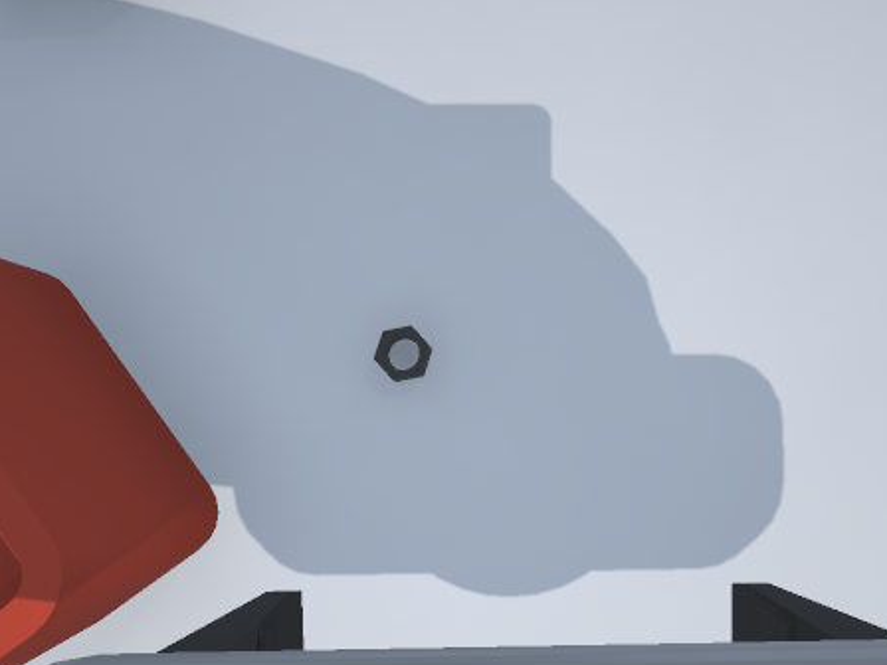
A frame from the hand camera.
Question: How far do you have to raise or lower the gripper, in its own frame, to point straight at the nut in m?
Answer: 0.063 up

Question: what's the forward distance to the nut from the fingertips along the approach axis
Report lengths in m.
Answer: 0.057

Question: Find the left/right offset of the nut relative to the tips of the gripper. Report lengths in m.
Answer: 0.037 left

Question: Moving forward 0.03 metres along where it's aimed, does the hand stay short of the surface at [321, 584]? Write 1 for yes and 0 for no.
Answer: 1

Question: Say how the jaws should travel, in their own frame, to arrive at the bin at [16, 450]. Report lengths in m.
Answer: 0.108 left, 0.038 up and 0.001 back

Question: If I wanted my jaws lined up with the surface at [321, 584], how far would I slide sideways in m?
Answer: 0.059 left

Question: Check: the surface at [236, 464] lies to the left of the end effector? Write 1 for yes and 0 for no.
Answer: 1

